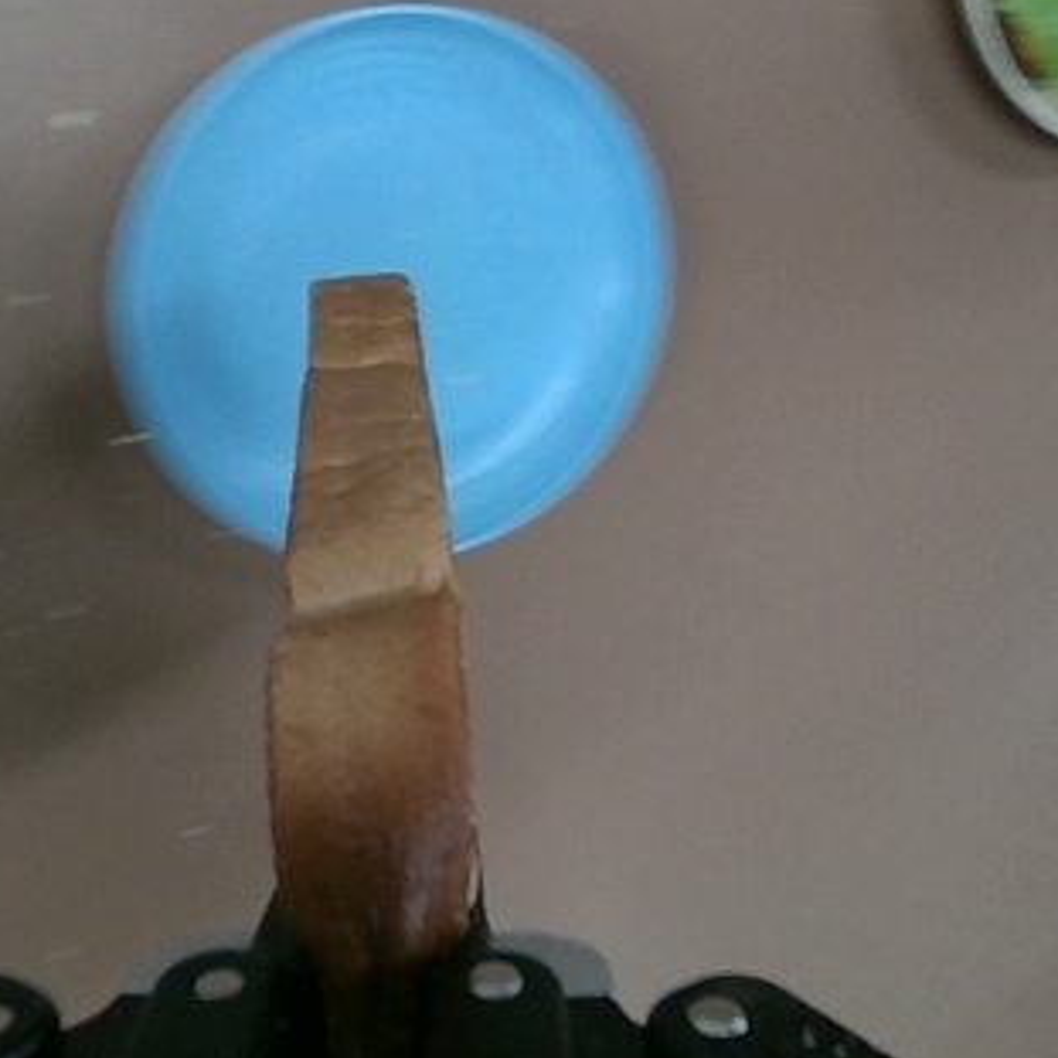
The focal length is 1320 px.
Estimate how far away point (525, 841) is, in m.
0.572
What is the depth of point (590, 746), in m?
0.572
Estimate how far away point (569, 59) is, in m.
0.491
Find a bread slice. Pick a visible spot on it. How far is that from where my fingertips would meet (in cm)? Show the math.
Where the fingertips would meet: at (387, 877), depth ≈ 16.4 cm
Bread slice: at (372, 807), depth ≈ 13.5 cm
Forward = object depth - fingertip depth = 13.5 - 16.4 = -2.9 cm
Right of the fingertips ≈ 0.0 cm
Down from the fingertips ≈ -1.8 cm
Distance = √(forward² + right² + down²) = √((-2.9)² + 0.0² + (-1.8)²) = 3.4 cm
